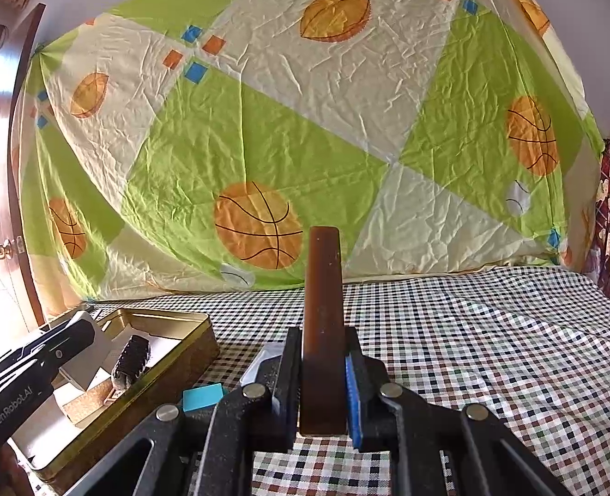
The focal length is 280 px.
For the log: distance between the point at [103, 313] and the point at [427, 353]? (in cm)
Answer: about 63.9 cm
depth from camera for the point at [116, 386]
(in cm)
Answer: about 19.2 cm
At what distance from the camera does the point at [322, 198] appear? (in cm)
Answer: about 46.2 cm
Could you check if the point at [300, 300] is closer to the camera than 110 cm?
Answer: yes
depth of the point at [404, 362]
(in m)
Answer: about 0.269 m
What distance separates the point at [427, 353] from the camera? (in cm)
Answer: about 27.4 cm
